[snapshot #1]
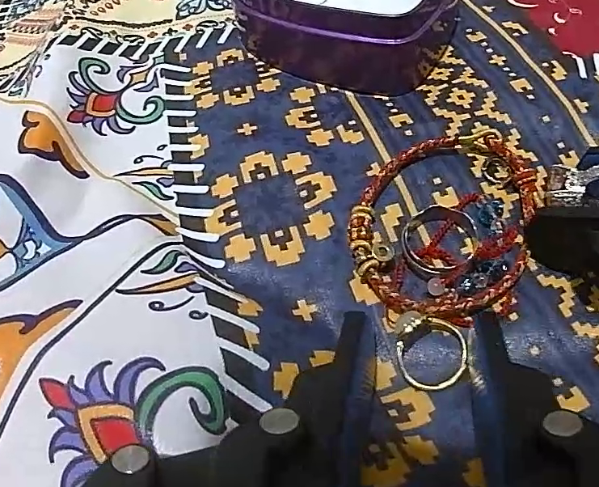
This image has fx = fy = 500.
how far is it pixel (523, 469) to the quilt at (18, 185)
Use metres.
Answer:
Roughly 0.159 m.
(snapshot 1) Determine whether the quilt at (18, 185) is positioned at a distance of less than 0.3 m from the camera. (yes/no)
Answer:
yes
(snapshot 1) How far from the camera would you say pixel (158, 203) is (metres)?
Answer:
It's roughly 0.160 m from the lens.
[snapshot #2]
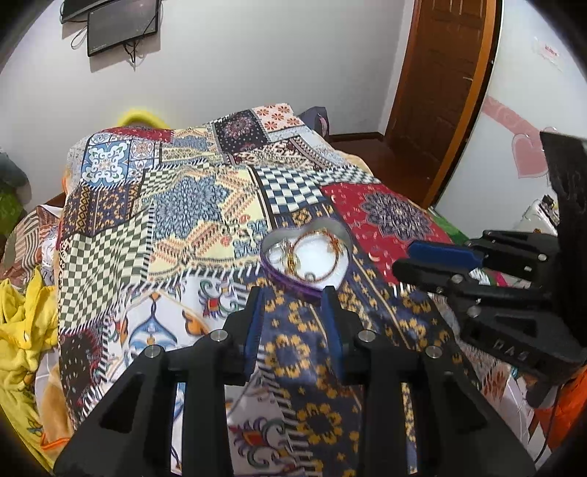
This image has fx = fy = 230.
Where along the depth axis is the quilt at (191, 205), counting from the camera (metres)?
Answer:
I'd estimate 0.301 m.
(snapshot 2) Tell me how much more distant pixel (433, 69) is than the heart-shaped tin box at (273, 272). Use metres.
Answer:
Pixel (433, 69) sits 0.926 m further back.
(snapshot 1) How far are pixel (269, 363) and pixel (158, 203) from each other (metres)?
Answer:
Estimated: 0.073 m.
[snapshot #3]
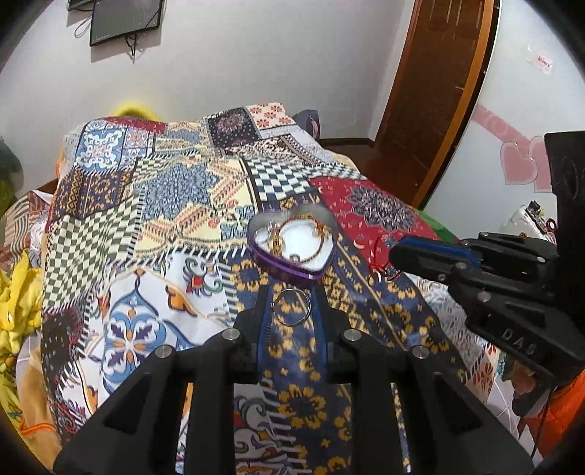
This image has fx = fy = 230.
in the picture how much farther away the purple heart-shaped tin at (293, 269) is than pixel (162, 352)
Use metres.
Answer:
Roughly 0.151 m.
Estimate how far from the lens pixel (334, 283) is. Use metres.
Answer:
I'd say 0.232 m.
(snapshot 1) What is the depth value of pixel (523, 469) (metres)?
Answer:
About 0.069 m.
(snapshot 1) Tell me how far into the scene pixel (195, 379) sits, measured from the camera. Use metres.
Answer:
Close to 0.101 m.
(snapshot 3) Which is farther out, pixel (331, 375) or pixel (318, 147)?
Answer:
It's pixel (318, 147).
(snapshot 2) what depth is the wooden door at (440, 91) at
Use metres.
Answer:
Close to 1.186 m.
